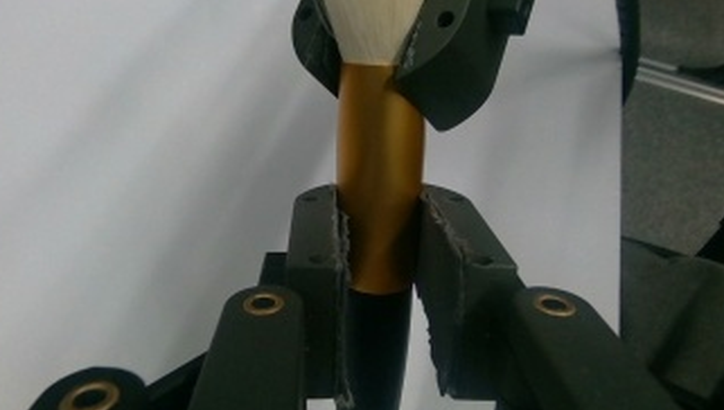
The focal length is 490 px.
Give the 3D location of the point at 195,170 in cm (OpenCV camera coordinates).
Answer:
(-8.2, -1.7, 23.6)

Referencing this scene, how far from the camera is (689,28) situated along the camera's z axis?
147.3 cm

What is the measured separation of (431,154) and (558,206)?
0.068 m

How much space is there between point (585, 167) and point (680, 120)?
1219mm

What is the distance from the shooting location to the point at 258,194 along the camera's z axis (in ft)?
0.765

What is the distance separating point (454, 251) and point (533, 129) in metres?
0.224

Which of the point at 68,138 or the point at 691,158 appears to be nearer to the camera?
the point at 68,138

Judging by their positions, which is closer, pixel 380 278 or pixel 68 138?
pixel 380 278

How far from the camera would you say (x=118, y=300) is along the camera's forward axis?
19.8cm

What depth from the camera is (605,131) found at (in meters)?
0.284

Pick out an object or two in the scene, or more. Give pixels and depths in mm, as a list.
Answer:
- black handle (373,375): 97 mm

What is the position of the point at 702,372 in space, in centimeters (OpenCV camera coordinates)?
(20.8, 10.3, 31.0)

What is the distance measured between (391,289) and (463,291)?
0.95 inches

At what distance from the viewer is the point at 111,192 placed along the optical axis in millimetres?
224

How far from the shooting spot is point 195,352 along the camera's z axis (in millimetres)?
192

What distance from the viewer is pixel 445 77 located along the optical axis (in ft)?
0.264

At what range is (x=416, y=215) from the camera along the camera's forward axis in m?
0.093

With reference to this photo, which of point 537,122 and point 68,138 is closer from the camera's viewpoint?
point 68,138
